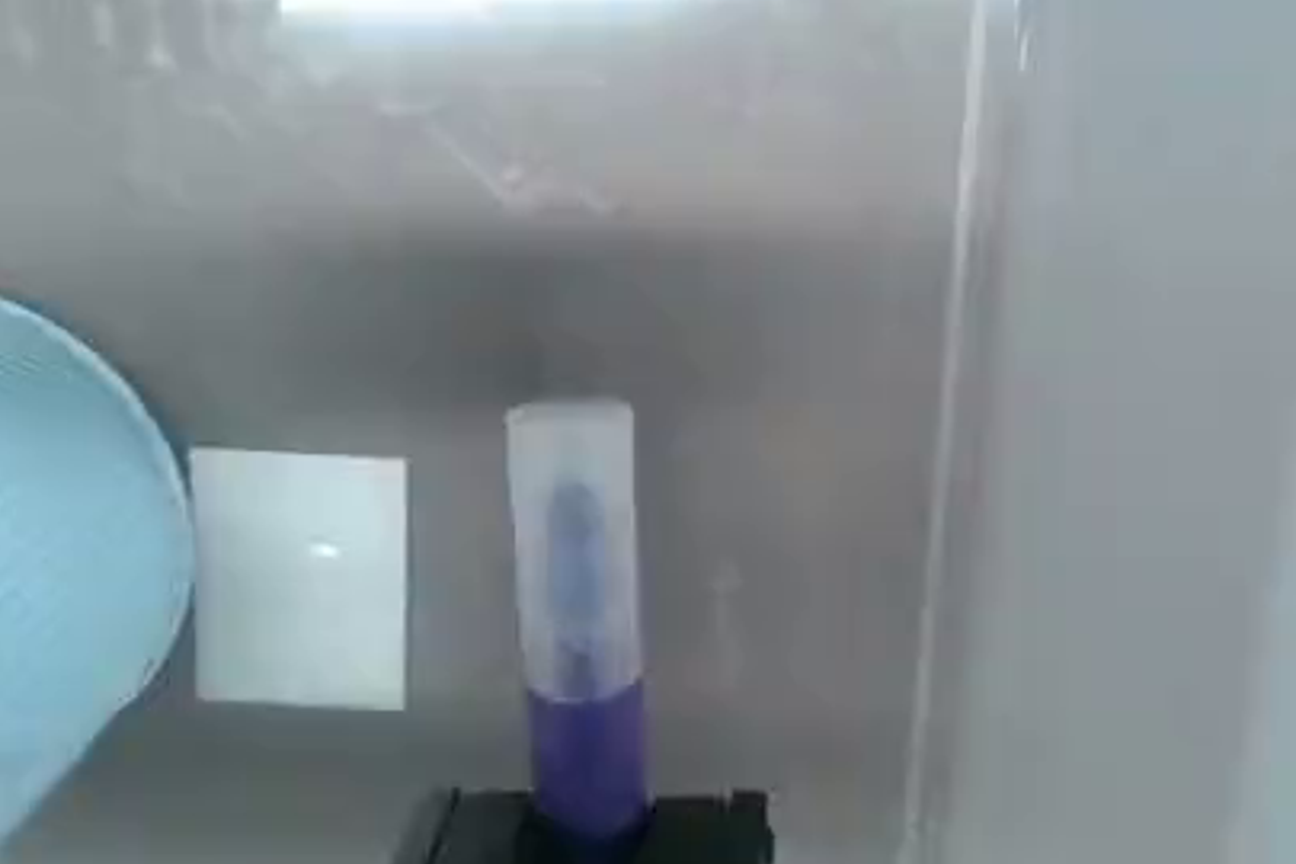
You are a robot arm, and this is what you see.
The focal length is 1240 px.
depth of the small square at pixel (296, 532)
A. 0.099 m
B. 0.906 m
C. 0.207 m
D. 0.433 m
C.
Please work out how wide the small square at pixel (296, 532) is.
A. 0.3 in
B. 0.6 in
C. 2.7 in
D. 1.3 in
D.
